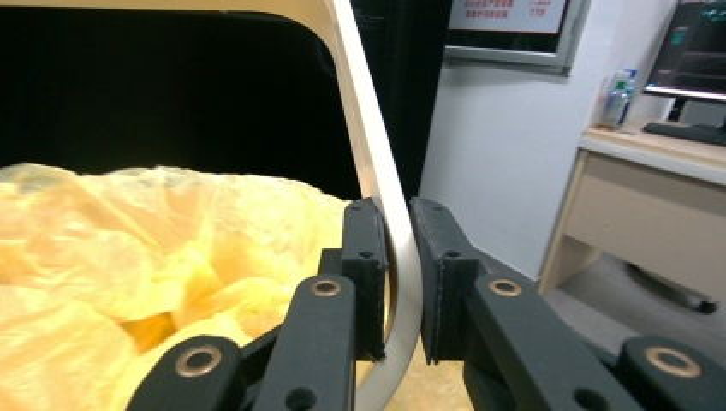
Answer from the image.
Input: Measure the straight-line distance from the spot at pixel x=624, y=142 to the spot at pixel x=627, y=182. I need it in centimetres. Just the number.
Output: 13.2
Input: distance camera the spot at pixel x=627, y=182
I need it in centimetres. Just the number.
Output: 123.9
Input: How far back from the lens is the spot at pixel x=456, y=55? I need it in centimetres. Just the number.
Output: 160.8
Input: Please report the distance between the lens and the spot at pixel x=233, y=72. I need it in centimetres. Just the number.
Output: 131.7
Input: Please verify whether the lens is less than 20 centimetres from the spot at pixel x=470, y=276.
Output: Yes
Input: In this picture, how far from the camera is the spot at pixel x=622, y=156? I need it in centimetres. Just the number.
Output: 122.1
